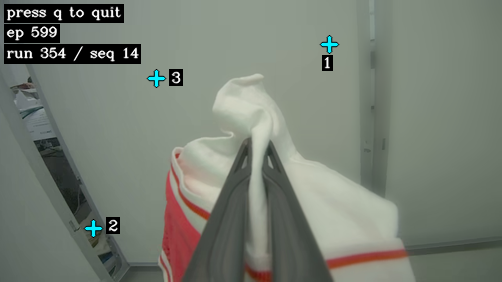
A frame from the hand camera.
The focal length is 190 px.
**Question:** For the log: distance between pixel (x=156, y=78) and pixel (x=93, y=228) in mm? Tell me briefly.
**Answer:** Close to 672 mm.

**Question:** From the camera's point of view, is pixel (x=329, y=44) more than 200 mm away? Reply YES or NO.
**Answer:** YES.

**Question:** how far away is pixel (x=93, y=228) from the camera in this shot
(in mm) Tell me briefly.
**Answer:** 733 mm or so.

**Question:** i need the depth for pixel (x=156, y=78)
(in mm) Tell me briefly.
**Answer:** Close to 530 mm.

